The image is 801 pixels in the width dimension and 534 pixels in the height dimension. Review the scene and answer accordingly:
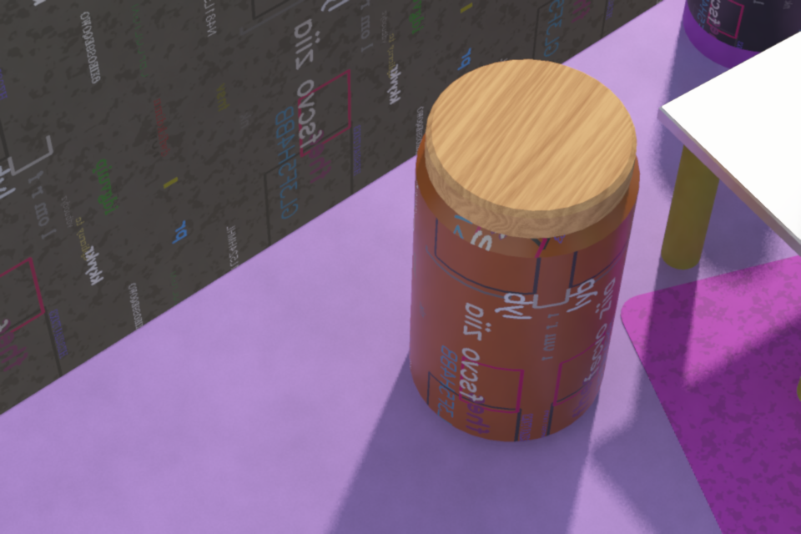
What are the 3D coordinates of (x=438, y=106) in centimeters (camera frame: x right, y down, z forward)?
(1.4, -5.8, 64.7)

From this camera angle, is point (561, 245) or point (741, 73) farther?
point (741, 73)

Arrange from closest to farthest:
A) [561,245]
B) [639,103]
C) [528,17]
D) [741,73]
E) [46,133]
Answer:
[561,245]
[741,73]
[639,103]
[46,133]
[528,17]

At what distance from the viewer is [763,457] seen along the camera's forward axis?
0.733 m

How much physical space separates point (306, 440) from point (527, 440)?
91mm

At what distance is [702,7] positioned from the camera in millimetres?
854

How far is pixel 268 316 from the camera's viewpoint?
0.773 metres

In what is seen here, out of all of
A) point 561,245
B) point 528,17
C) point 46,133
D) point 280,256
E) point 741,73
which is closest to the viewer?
point 561,245

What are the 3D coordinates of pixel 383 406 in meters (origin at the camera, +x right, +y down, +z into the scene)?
(-0.007, 0.058, 0.746)

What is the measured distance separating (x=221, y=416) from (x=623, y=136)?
21.5 centimetres

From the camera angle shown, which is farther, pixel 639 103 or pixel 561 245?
pixel 639 103

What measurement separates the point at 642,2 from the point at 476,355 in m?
0.664

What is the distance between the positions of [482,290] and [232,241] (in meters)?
0.502

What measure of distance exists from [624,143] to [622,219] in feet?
0.091

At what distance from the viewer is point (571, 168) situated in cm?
63.0

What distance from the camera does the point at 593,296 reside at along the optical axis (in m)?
0.665

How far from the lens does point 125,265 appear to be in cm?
107.4

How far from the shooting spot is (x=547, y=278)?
2.106 feet

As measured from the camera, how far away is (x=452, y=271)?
655 millimetres

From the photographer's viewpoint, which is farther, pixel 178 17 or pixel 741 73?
pixel 178 17

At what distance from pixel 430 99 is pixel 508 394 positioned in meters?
0.509

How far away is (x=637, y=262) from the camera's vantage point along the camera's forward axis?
2.606 feet

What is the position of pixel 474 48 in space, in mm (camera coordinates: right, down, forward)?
(49, -144, 1180)
